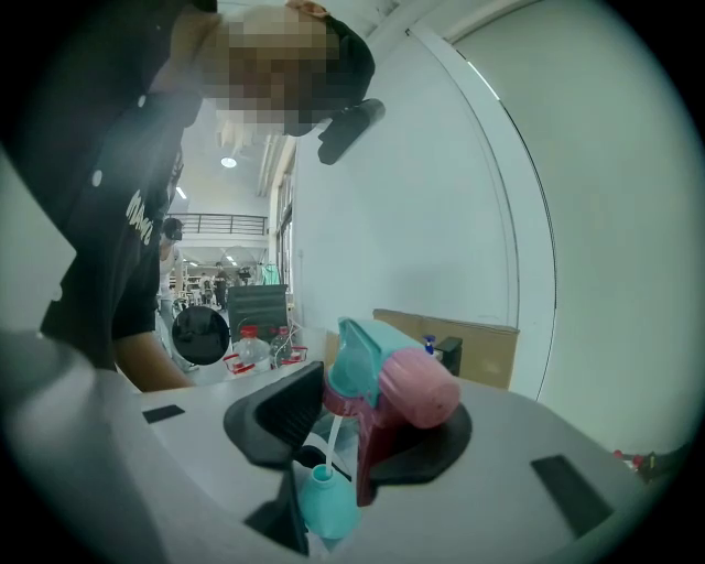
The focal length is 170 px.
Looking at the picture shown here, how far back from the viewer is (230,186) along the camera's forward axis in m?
4.662

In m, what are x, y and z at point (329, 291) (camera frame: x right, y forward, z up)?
(-0.171, 1.375, -0.139)

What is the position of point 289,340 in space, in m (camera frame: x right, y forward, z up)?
(-0.480, 1.214, -0.521)

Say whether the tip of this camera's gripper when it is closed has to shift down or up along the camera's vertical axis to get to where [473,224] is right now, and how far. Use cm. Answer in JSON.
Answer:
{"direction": "up", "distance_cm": 21.4}

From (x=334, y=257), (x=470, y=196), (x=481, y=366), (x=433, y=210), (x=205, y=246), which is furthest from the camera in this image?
(x=205, y=246)

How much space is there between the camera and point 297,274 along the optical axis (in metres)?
2.241

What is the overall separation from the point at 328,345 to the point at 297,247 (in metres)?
1.449

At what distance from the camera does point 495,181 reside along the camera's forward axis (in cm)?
36.9

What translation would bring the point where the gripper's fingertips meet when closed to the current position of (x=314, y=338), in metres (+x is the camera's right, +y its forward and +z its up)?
(-0.292, 1.213, -0.481)

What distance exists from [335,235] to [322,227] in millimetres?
296

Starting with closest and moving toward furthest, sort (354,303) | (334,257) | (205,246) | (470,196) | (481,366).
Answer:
(481,366)
(470,196)
(354,303)
(334,257)
(205,246)

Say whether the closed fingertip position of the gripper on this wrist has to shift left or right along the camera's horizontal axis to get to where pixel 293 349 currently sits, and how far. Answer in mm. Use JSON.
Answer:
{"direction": "left", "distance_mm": 382}

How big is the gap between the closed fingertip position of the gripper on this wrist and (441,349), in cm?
37.5

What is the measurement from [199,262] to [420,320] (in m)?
6.261

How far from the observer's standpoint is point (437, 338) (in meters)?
0.523

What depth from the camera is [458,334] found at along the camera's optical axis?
461mm

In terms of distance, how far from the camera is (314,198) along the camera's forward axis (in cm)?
167.4

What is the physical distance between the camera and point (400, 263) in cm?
72.1

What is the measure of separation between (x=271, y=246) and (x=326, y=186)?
14.708 feet

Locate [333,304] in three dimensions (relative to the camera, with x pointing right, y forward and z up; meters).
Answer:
(-0.138, 1.321, -0.241)

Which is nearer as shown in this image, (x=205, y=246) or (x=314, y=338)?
(x=314, y=338)

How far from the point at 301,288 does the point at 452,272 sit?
6.256 feet

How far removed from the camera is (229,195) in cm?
466.4

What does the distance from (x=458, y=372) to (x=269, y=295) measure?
144.2 centimetres

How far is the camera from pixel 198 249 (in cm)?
427.2

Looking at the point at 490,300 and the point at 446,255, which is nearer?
the point at 490,300

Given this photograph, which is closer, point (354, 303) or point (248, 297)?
point (354, 303)
